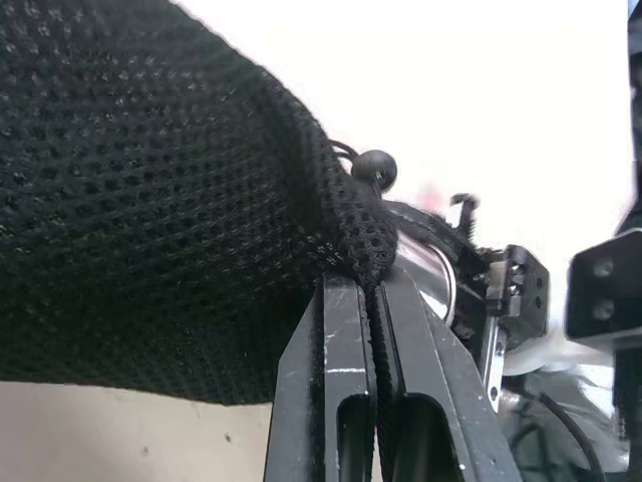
What's the distance to pixel (44, 321) from the camera position (m)? Tell me briefly.
Answer: It's 0.076 meters away.
Is it the case that pixel (266, 337) lies farther from the camera than pixel (460, 375)?
Answer: Yep
camera to pixel (67, 355) distance pls
Answer in m. Tell me briefly.
Answer: Estimated at 0.083 meters.
depth from camera for pixel (307, 369)
Answer in m. Tell me briefly.
Answer: The camera is 0.061 meters from pixel (307, 369).
So how far away from us is pixel (101, 149) in this picture (m)? Tell me briefly.
Answer: Around 0.077 meters.
How far back from the lens is pixel (116, 68) (m)? Tell me briefly.
Answer: It's about 0.080 meters away.
